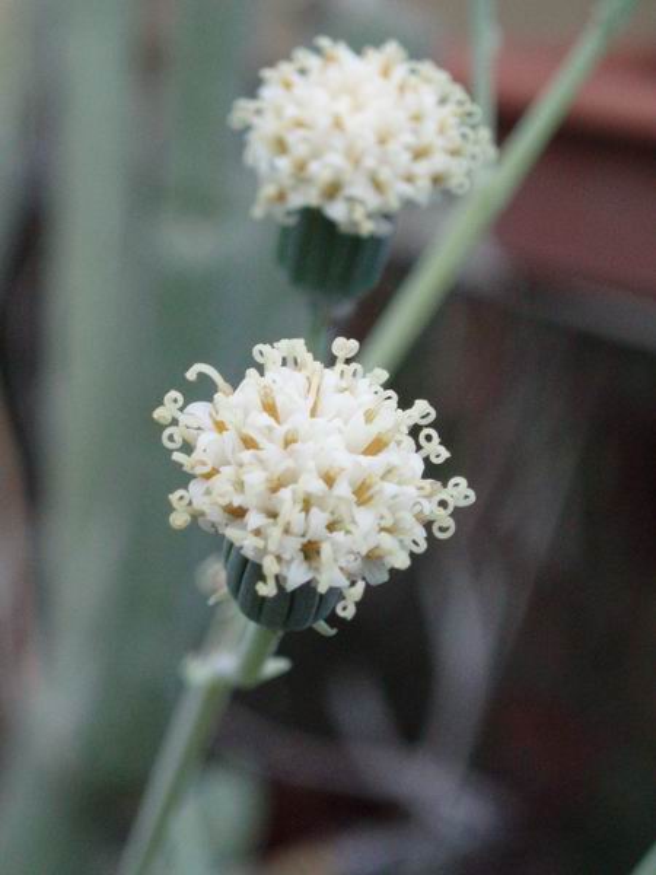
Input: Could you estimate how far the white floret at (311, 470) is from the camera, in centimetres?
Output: Maybe 9.7 centimetres.
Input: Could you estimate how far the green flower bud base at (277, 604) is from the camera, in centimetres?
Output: Maybe 10.0 centimetres.
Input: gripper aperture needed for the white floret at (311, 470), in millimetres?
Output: Maybe 17 millimetres.
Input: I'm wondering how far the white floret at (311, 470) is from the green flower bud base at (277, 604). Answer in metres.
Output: 0.008 metres or so.
